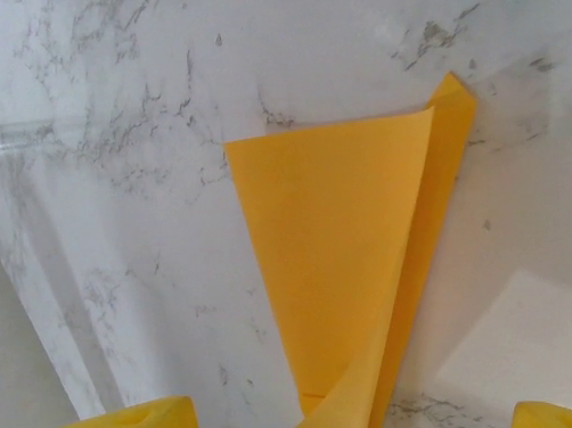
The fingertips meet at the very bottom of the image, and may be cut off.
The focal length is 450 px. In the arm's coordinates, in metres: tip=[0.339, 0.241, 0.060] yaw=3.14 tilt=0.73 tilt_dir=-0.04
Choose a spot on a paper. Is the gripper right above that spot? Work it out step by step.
Paper: at (345, 200)
Where the gripper would land: (466, 329)
Gap right in the image ≈ -0.041 m
Gap up in the image ≈ 0.030 m
Image right, in the arm's axes = (cos(yaw), sin(yaw)) = (cos(3.14), sin(3.14)) = (-1.000, 0.002)
Image up, in the arm's axes = (-sin(yaw), cos(yaw)) = (-0.002, -1.000)
Move = gap right × image right + gap up × image up = -0.041 × (-1.000, 0.002) + 0.030 × (-0.002, -1.000) = (0.041, -0.030) m
New position = tip + move = (0.339, 0.241) + (0.041, -0.030) = (0.380, 0.211) m
Distance to move = √(0.041² + (-0.030)²) = 0.051 m
Lined up (within 0.02 m)? 0.051 ≥ 0.02, so no
